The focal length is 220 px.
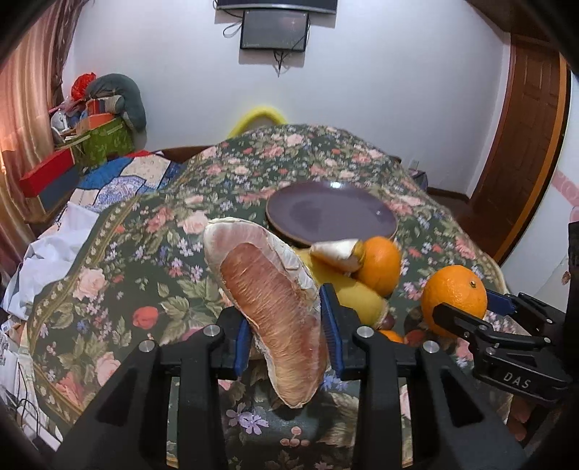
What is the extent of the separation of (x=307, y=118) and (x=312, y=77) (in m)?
0.29

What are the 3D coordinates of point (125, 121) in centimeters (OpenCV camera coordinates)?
(-115.0, -77.8, 108.5)

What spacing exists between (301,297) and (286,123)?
149.0cm

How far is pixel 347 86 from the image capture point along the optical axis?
1.22 m

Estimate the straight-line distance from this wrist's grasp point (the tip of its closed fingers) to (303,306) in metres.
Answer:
0.03

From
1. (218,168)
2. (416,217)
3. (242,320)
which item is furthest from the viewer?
(218,168)

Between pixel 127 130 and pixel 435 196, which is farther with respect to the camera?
pixel 435 196

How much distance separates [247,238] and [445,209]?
0.50 m

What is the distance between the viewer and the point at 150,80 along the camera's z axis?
1.03m

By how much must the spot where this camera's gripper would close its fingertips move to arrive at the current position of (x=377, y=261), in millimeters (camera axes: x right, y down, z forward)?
(83, -8, 67)

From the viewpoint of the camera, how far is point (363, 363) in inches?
2.50

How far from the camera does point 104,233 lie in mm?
270

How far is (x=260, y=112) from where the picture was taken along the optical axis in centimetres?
129.7

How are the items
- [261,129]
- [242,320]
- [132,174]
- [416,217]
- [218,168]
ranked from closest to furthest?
[242,320]
[416,217]
[218,168]
[261,129]
[132,174]

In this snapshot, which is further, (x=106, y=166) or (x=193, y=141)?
(x=193, y=141)

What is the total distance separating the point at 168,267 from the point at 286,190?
8.88 inches

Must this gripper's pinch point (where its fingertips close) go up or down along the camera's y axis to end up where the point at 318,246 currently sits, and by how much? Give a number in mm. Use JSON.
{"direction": "up", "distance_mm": 25}

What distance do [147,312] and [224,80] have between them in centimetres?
146.8

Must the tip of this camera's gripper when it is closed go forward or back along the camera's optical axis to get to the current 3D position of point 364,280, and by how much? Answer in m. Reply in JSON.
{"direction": "forward", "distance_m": 0.069}

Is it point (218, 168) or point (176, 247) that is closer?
point (176, 247)

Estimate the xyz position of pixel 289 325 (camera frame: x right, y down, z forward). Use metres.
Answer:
(0.000, 0.041, 0.093)

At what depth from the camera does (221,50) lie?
1.00 m

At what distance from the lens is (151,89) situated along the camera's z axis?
1.08 m

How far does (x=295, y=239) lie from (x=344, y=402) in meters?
0.18

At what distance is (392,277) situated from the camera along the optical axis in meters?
0.20

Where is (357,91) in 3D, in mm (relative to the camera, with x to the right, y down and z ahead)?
(460, -964, 1244)

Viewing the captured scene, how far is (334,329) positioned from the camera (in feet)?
0.27
